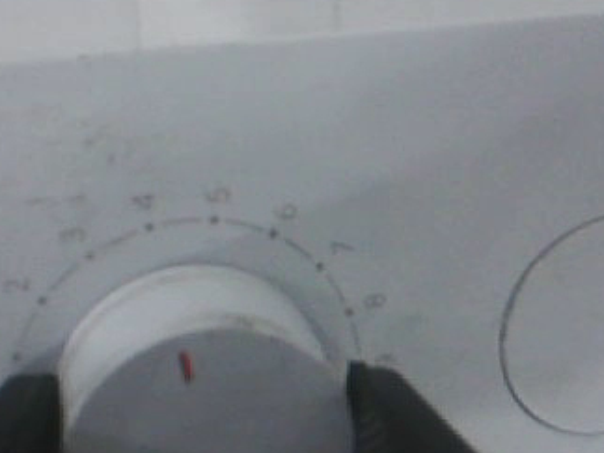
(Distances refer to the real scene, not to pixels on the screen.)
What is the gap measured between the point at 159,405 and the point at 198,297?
0.014 meters

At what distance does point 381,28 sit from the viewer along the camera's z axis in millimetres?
122

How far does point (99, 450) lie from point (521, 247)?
0.065 meters

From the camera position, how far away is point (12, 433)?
9.7 centimetres

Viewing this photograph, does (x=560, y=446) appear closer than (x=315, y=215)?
No

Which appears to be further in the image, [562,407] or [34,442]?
[562,407]

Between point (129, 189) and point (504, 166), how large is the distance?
0.051 m

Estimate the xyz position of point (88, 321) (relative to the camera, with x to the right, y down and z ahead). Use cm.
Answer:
(-2.7, 1.2, 11.7)

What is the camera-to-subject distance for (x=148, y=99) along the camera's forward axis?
11.3 cm

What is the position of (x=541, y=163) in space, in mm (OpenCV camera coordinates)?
(32, -9, 132)

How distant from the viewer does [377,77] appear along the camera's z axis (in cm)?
12.2

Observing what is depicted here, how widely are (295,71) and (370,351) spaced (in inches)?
1.63

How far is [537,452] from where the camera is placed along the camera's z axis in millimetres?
148

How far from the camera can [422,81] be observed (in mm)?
124

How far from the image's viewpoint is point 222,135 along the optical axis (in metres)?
0.117

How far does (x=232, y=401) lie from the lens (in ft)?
0.360

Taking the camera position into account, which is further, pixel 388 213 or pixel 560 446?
pixel 560 446

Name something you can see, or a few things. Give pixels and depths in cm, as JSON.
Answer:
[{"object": "white dial", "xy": [200, 437], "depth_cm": 11.0}]
